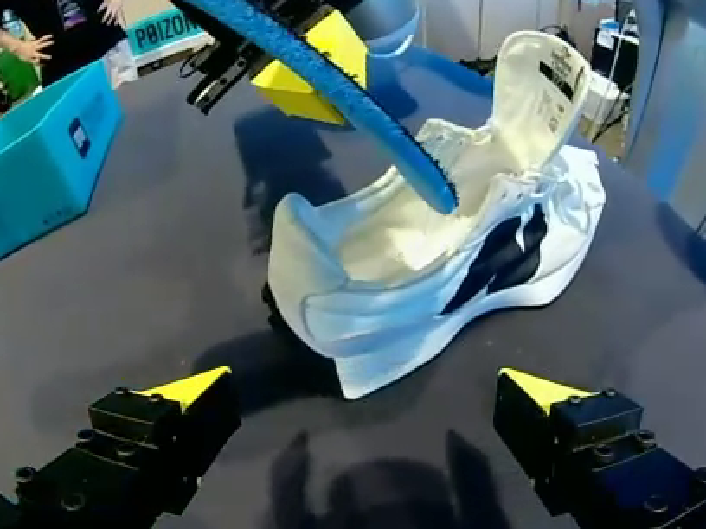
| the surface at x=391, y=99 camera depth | 48.5 centimetres |
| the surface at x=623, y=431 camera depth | 6.4 centimetres |
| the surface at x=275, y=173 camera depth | 39.1 centimetres |
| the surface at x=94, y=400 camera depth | 22.5 centimetres |
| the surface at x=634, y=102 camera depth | 55.5 centimetres |
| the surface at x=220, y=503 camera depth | 17.9 centimetres |
